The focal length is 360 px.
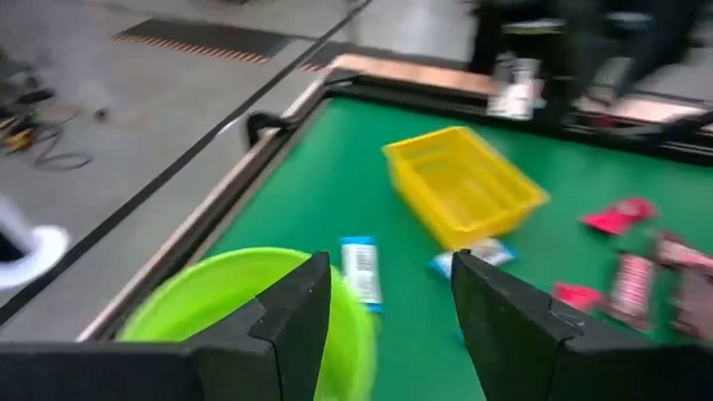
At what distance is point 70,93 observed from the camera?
2.475m

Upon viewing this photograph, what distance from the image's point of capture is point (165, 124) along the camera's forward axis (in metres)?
2.198

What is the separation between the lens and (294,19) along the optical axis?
3411 mm

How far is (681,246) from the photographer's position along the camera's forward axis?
1.242 ft

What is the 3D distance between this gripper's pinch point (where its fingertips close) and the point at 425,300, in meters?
0.263

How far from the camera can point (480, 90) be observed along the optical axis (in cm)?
63.1

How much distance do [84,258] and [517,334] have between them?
1852mm

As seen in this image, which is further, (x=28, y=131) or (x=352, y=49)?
(x=352, y=49)

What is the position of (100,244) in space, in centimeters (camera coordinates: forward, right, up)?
(153.8, -111.3, -17.3)

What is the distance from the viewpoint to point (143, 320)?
0.219 m

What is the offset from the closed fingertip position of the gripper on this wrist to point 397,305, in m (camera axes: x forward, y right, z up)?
(0.242, 0.026, -0.080)

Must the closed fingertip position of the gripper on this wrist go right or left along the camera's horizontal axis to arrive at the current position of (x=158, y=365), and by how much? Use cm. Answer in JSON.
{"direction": "left", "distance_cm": 3.0}

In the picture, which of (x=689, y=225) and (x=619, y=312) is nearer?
(x=619, y=312)

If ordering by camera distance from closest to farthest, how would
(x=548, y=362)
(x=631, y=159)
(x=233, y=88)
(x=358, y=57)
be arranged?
(x=548, y=362) < (x=631, y=159) < (x=358, y=57) < (x=233, y=88)

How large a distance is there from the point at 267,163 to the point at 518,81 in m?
0.455

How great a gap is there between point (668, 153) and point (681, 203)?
102 mm

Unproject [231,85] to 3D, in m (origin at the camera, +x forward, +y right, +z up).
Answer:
(2.536, -0.906, 0.840)

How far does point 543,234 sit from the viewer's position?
0.415 m

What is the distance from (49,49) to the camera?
9.703 ft

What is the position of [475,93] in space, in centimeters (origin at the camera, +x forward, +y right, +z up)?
(62.6, 20.1, 19.4)

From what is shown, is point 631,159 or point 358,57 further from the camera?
point 358,57

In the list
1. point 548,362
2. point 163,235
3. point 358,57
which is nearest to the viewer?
point 548,362

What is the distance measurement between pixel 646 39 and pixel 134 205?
1941 millimetres

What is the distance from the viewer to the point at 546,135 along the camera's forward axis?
55.4cm

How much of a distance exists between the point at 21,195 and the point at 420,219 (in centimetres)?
218.6

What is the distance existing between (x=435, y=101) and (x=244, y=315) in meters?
0.594

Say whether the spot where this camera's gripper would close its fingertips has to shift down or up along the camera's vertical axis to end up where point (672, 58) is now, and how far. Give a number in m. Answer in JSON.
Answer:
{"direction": "up", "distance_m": 0.119}
